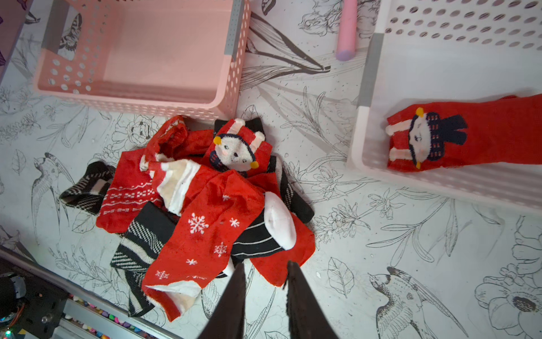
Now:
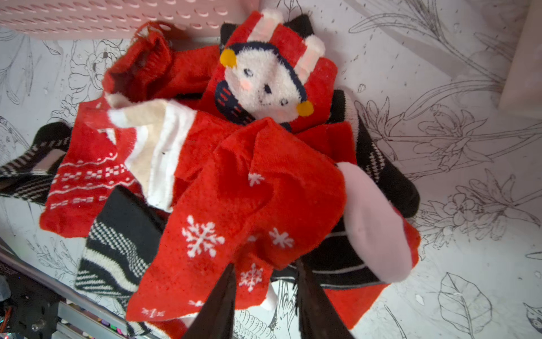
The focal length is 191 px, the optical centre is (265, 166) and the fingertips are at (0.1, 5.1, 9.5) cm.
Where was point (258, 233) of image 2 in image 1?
[224, 220]
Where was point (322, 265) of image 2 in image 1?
[254, 239]
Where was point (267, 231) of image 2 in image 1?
[228, 219]
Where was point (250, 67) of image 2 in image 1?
[227, 144]
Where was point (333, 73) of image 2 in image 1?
[269, 148]
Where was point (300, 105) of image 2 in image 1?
[252, 163]
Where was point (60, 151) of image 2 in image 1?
[102, 180]
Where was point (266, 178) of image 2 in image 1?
[231, 197]
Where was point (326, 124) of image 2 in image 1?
[264, 173]
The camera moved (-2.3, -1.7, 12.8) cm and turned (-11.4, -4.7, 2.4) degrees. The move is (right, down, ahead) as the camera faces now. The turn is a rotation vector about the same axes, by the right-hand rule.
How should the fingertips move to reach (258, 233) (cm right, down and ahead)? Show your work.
Match in image 1: (224, 220)
Lens distortion: small
With the camera's turn undone = (224, 220) rotated by (11.4, 4.7, -2.4) degrees = (243, 181)
Disparity in y = 181 − 233 = -52 px
Pixels from centre = 181 − 166 = 15 px
Depth = (focal length × move down − pixels from centre × move ahead) / disparity = (191 × (-1.7) − 15 × 12.8) / (-52) = (-324.7 − 192) / (-52) = -516.7 / (-52) = 9.9 cm
Right of the camera ≈ -0.4 cm
Down from the camera ≈ 3.3 cm
Offset = (right, down, depth) − fingertips = (-0.4, 3.3, 9.9) − (0.1, 5.1, 9.5) = (-0.5, -1.8, 0.4) cm
If I closed now, would that point be between the fingertips? maybe
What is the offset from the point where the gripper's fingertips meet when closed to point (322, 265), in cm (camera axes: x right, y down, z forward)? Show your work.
Match in image 1: (254, 239)
Lens distortion: small
With the camera's turn undone = (254, 239) rotated by (11.4, 4.7, -2.4) degrees = (272, 198)
Disparity in y = 198 − 265 = -67 px
Pixels from centre = 198 − 166 = 32 px
Depth = (focal length × move down − pixels from centre × move ahead) / disparity = (191 × (-1.7) − 32 × 12.8) / (-67) = (-324.7 − 409.6) / (-67) = -734.3 / (-67) = 11.0 cm
Right of the camera ≈ 3.3 cm
Down from the camera ≈ 5.4 cm
Offset = (right, down, depth) − fingertips = (3.3, 5.4, 11.0) − (0.1, 5.1, 9.5) = (3.2, 0.3, 1.5) cm
If I closed now, would that point be between the fingertips? maybe
